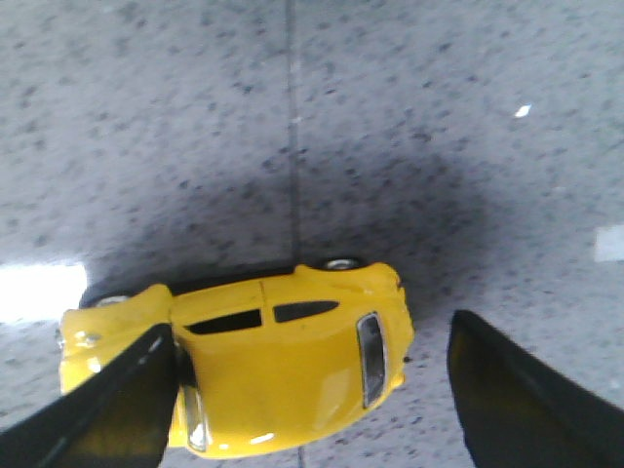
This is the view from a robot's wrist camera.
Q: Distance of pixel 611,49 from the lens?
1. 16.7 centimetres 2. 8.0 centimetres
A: 1. 16.7 centimetres
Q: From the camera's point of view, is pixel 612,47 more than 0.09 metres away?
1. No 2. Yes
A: 2. Yes
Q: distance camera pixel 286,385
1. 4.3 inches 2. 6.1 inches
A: 1. 4.3 inches
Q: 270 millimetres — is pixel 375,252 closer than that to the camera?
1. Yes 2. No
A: 1. Yes
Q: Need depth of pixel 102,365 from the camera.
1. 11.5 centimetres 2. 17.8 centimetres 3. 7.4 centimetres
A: 1. 11.5 centimetres
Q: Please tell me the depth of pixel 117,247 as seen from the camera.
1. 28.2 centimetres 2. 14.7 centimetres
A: 2. 14.7 centimetres
